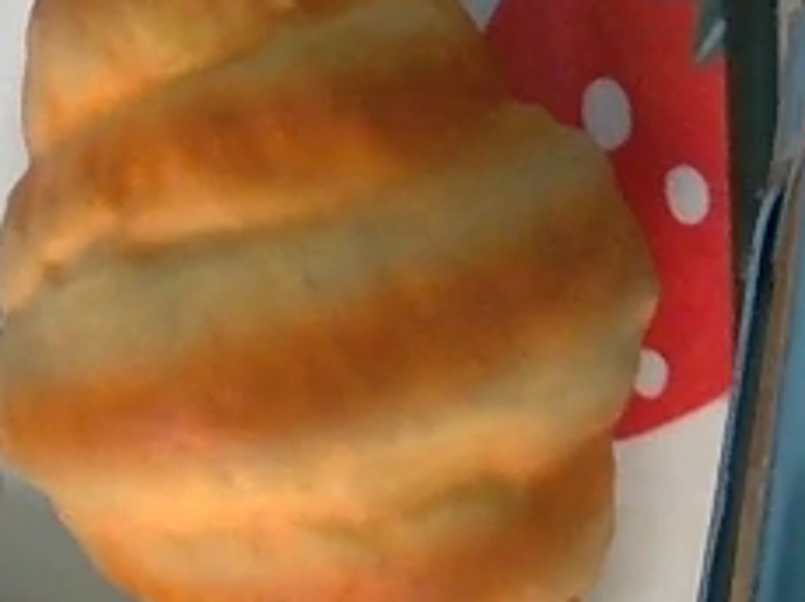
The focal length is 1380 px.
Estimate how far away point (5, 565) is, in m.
0.201
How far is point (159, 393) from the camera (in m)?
0.144
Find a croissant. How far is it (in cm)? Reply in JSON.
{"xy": [309, 365], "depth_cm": 14.2}
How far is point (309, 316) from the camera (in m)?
0.142
